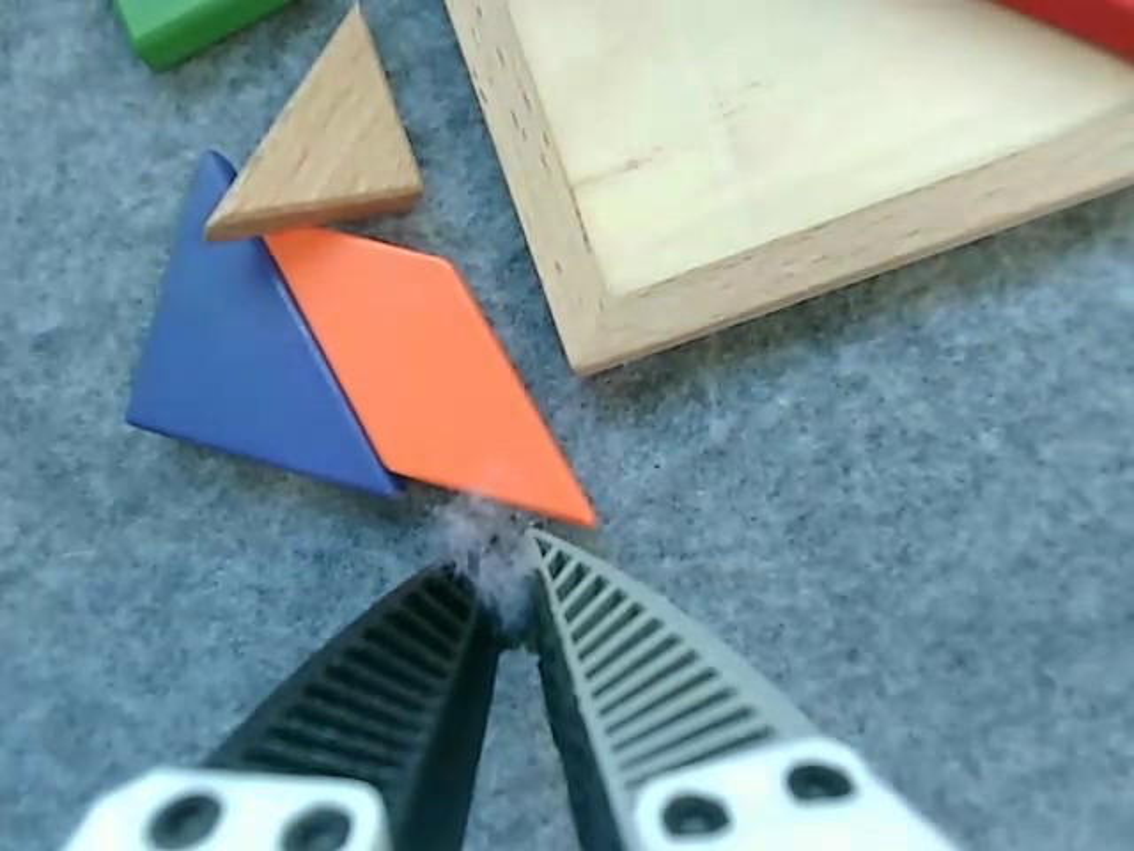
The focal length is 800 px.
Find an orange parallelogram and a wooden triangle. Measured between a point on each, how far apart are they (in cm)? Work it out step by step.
Orange parallelogram: at (447, 412), depth ≈ 12.6 cm
Wooden triangle: at (332, 160), depth ≈ 12.6 cm
Difference across the image ≈ 4.3 cm
Depth difference = 12.6 - 12.6 = 0.0 cm
Total distance = √(difference across the image² + depth difference²) = √(4.3² + 0.0²) = 4.3 cm
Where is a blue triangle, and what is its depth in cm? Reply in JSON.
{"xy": [234, 376], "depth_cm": 12.9}
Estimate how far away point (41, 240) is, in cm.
14.4
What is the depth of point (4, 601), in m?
0.141
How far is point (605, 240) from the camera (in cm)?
13.2
